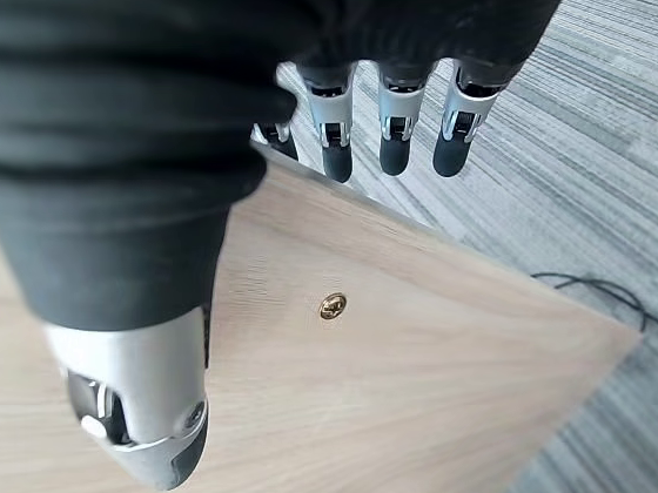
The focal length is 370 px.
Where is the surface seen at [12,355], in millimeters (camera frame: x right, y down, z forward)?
(-75, 26, 86)

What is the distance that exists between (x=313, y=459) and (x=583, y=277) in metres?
0.590

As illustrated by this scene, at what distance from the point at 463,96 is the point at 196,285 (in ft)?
0.415

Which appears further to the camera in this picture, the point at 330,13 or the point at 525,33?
the point at 525,33

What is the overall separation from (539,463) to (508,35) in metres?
0.706

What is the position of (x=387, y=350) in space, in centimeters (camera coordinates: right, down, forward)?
(2.6, 4.7, 16.6)

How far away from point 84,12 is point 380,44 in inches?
2.33

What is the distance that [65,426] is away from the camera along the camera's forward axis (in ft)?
0.332

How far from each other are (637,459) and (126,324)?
701 mm

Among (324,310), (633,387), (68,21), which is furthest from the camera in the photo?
(633,387)

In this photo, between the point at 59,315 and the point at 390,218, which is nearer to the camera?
the point at 59,315

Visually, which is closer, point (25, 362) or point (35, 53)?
point (35, 53)

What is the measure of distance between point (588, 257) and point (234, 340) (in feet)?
2.165

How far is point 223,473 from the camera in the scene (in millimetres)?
150

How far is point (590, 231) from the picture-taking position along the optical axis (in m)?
0.603

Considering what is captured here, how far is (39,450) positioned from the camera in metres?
0.101

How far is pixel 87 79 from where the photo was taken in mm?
43

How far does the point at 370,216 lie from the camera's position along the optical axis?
118mm

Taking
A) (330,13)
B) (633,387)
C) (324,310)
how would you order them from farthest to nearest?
(633,387), (324,310), (330,13)

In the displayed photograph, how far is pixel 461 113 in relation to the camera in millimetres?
154

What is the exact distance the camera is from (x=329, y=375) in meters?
0.149

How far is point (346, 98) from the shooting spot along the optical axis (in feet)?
0.484

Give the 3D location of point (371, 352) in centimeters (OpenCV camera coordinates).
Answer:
(1.9, 4.6, 16.0)
